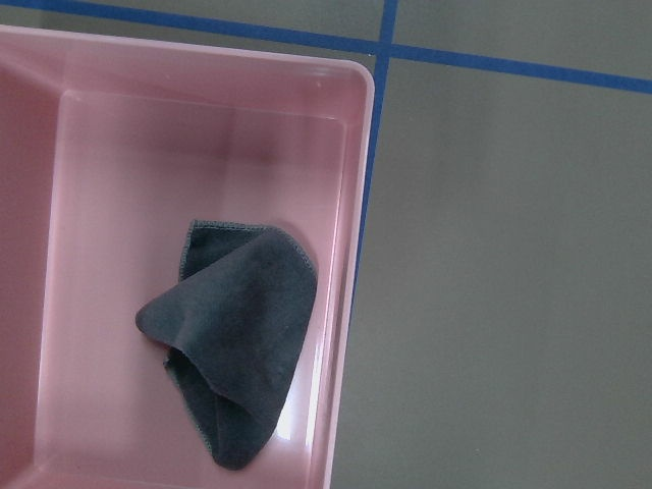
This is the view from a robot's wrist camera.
Q1. To look directly at the pink bin @ [132, 138], should a person facing the camera head-on turn left or right?
A1. right

Q2. Which side of the pink bin @ [132, 138] do I nudge, right or left, so it ends up farther from the middle of the image?
A2. right

